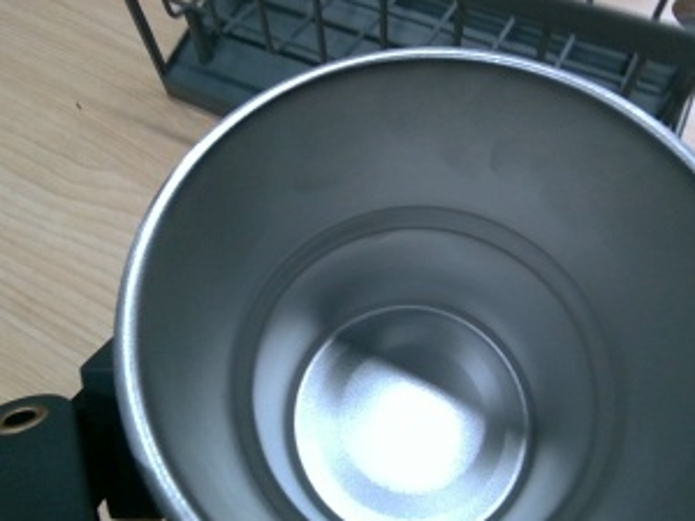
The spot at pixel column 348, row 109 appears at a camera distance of 73 mm.
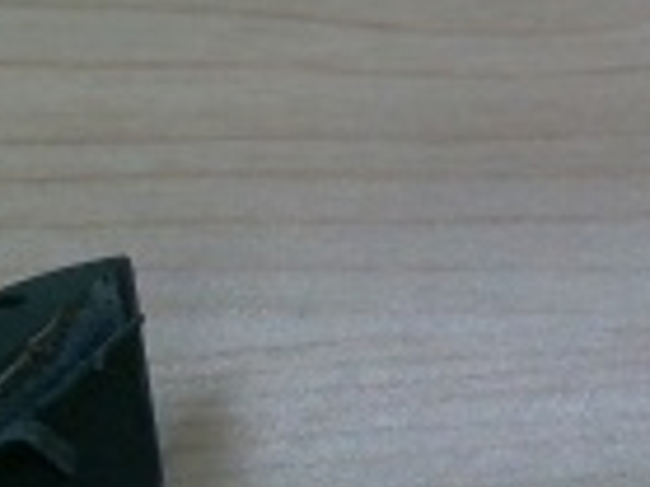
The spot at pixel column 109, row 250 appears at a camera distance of 122 mm.
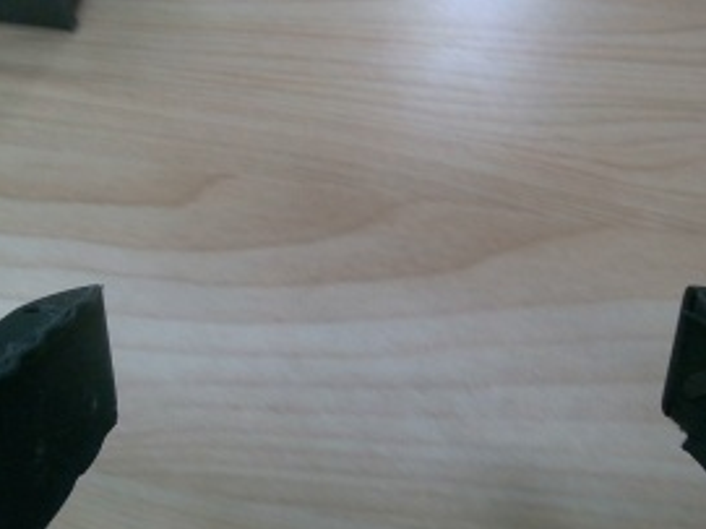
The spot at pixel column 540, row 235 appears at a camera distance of 157 mm.
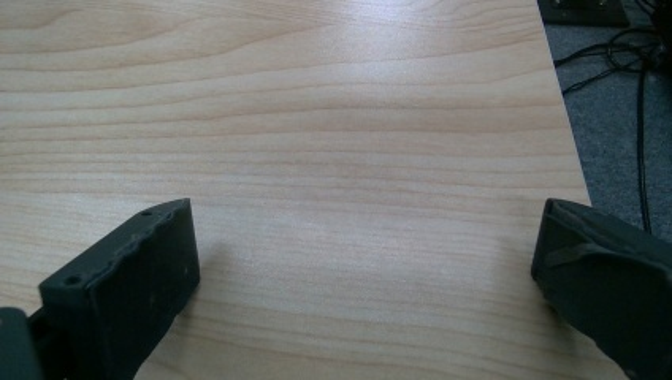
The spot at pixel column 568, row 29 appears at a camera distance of 1147 mm.
